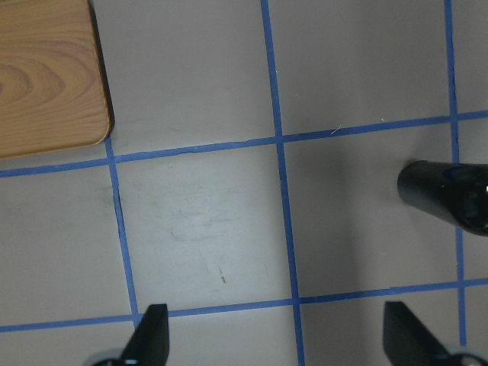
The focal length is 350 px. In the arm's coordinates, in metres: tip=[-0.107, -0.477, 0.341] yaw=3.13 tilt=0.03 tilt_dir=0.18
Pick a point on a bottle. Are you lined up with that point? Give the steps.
Bottle: pixel (450, 191)
Where the gripper would land: (262, 197)
Error right in the image: about 0.193 m
Error up in the image: about 0.026 m
Image right, in the arm's axes = (cos(yaw), sin(yaw)) = (cos(3.13), sin(3.13)) = (-1.000, 0.012)
Image up, in the arm's axes = (-sin(yaw), cos(yaw)) = (-0.012, -1.000)
Move = error right * image right + error up * image up = 0.193 * (-1.000, 0.012) + 0.026 * (-0.012, -1.000) = (-0.193, -0.024) m
New position = tip + move = (-0.107, -0.477) + (-0.193, -0.024) = (-0.300, -0.501) m
Length of the move = sqrt((-0.193)^2 + (-0.024)^2) = 0.194 m
Lined up (within 0.02 m)? 0.194 >= 0.02, so no
